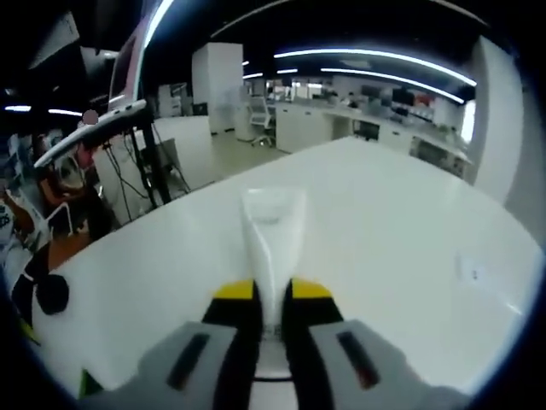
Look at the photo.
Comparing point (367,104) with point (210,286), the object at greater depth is point (367,104).
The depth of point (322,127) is 2153 millimetres.
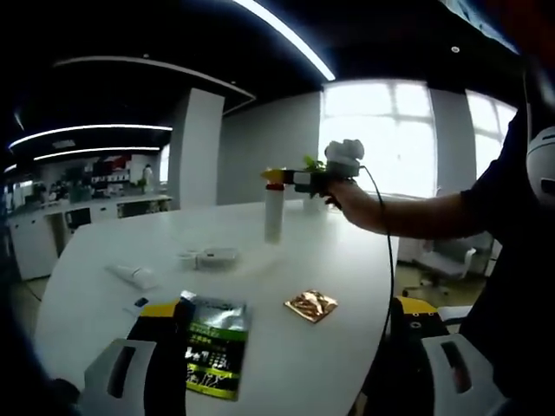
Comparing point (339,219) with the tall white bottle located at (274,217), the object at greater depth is point (339,219).
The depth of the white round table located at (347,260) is 436 millimetres.
